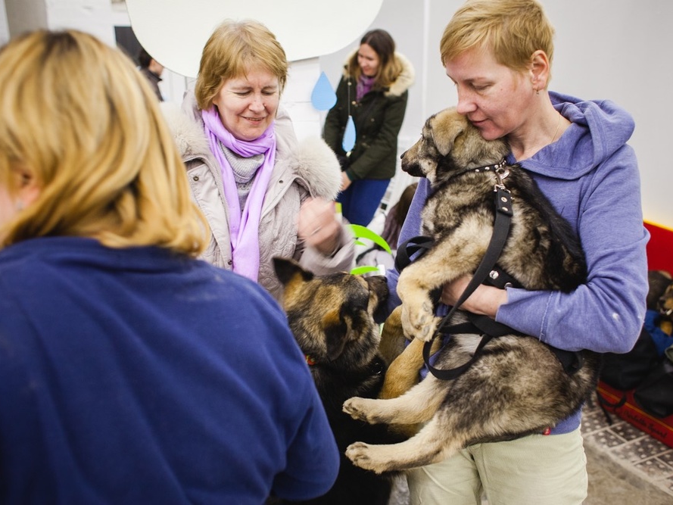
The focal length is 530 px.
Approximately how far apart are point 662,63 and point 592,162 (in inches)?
170

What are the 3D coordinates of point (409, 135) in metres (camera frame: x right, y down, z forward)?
(1.25, -1.99, 9.05)

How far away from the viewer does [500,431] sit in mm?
1883

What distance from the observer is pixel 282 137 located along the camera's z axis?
260 centimetres

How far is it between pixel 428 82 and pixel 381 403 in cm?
749

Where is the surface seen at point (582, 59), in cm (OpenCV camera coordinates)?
(276, -216, 600)

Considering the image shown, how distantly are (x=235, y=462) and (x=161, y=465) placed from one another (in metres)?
0.15

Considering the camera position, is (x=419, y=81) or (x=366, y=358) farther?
(x=419, y=81)

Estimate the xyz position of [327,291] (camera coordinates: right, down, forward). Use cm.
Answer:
(-4, 18, 246)

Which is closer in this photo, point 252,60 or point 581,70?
point 252,60

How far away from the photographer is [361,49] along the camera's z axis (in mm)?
6059

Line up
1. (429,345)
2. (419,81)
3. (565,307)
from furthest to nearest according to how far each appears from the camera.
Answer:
1. (419,81)
2. (429,345)
3. (565,307)

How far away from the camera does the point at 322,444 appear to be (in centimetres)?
127

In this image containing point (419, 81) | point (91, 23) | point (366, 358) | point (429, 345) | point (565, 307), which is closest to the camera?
point (565, 307)

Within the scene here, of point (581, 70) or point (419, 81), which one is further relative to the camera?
point (419, 81)

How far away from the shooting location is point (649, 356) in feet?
14.4

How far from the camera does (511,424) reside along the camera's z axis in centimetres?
188

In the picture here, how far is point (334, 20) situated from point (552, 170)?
264cm

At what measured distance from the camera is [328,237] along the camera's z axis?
2326 mm

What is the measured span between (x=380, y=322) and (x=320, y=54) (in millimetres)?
2335

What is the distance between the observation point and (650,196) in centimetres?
547

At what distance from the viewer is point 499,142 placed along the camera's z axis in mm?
2054

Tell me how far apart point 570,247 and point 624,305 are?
0.28m
